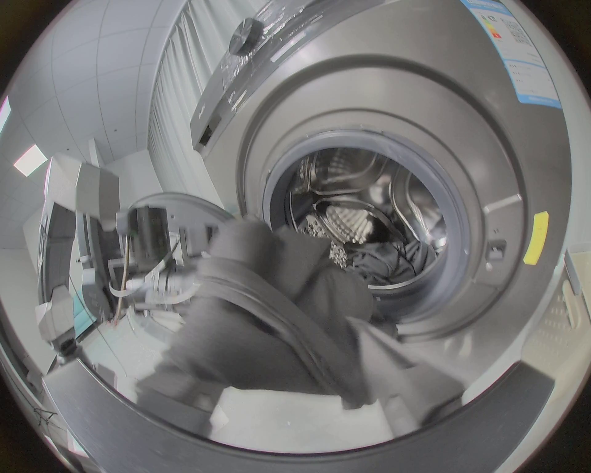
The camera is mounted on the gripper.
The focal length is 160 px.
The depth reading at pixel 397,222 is 40.9 cm.
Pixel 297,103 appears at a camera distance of 15.4 cm.
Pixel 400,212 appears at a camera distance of 38.7 cm.
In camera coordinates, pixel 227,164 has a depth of 29.2 cm.
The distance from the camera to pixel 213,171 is 34.5 cm.
